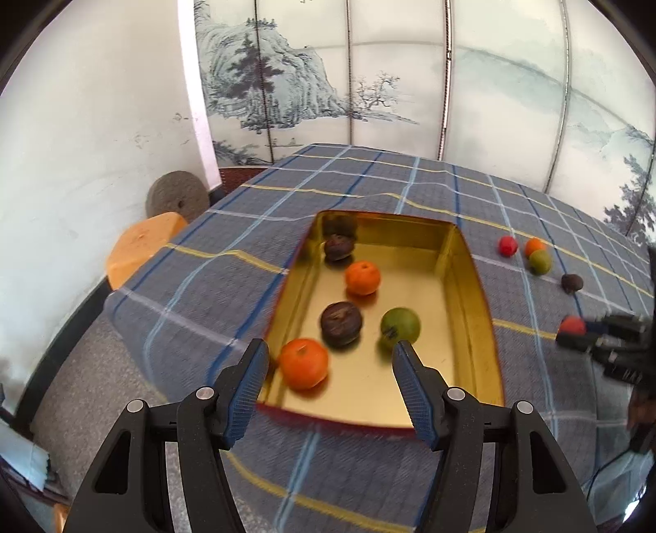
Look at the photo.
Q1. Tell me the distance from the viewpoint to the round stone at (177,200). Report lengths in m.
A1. Roughly 1.328 meters from the viewpoint.

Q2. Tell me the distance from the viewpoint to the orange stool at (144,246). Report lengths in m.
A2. Roughly 0.645 meters from the viewpoint.

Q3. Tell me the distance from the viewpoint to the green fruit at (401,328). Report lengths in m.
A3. Roughly 0.199 meters from the viewpoint.

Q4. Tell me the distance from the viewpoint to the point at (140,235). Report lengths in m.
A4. Roughly 0.700 meters from the viewpoint.

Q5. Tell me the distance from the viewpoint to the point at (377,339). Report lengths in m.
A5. Roughly 0.226 meters from the viewpoint.

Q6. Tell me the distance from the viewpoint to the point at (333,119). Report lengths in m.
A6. Roughly 1.101 meters from the viewpoint.

